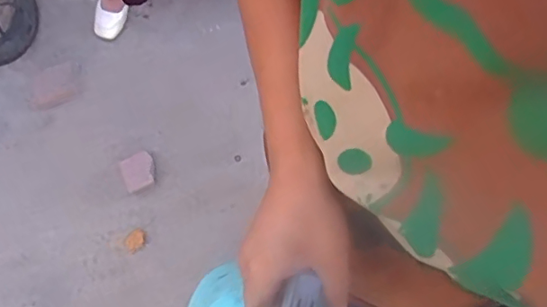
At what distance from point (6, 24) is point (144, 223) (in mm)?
724

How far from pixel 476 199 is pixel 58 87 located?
1556 mm

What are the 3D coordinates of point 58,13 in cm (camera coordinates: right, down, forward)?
(-67.1, -43.8, 170.3)

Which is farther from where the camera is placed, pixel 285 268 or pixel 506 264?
pixel 285 268

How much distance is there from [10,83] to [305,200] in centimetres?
151.1

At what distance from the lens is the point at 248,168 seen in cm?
155.0

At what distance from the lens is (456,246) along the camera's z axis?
292mm

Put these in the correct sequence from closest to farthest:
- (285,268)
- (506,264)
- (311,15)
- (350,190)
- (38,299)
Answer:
(506,264) → (311,15) → (350,190) → (285,268) → (38,299)

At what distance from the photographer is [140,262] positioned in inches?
58.88

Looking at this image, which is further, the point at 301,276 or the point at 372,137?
the point at 301,276

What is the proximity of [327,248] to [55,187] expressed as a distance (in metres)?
1.336

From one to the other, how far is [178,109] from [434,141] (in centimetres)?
137.1

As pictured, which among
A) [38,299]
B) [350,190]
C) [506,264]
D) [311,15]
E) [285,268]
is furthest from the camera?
[38,299]

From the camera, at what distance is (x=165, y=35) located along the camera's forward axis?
167.0 centimetres

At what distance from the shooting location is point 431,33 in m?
0.236

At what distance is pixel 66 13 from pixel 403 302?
1546 mm

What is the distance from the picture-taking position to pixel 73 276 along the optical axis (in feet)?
4.884

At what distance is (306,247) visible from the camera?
0.373 m

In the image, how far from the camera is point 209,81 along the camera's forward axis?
1.607 m

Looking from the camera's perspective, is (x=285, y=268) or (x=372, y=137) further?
(x=285, y=268)

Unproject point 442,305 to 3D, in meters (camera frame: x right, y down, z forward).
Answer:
(0.141, 0.127, 0.457)

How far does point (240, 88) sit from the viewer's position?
1.585 m

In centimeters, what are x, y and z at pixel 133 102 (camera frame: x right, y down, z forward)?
(-41.2, -15.0, 161.0)
